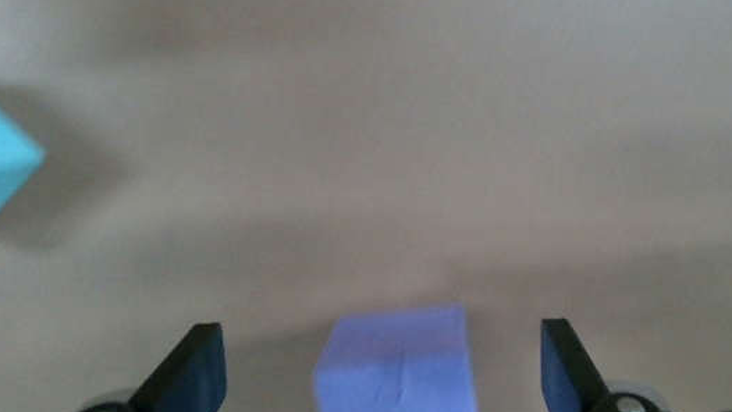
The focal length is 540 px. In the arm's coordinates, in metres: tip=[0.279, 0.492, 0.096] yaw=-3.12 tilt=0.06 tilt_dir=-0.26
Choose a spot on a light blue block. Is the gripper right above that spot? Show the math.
Light blue block: pixel (394, 376)
Spot straight below the gripper: (407, 233)
Offset right in the image ≈ -0.002 m
Offset up in the image ≈ -0.039 m
Image right, in the arm's axes = (cos(yaw), sin(yaw)) = (cos(-3.12), sin(-3.12)) = (-1.000, -0.022)
Image up, in the arm's axes = (-sin(yaw), cos(yaw)) = (0.022, -1.000)
Move = offset right × image right + offset up × image up = -0.002 × (-1.000, -0.022) + (-0.039) × (0.022, -1.000) = (0.001, 0.039) m
Target = tip + move = (0.279, 0.492) + (0.001, 0.039) = (0.280, 0.531) m
Length of the move = √(0.001² + 0.039²) = 0.039 m
Lined up (within 0.02 m)? 0.039 ≥ 0.02, so no
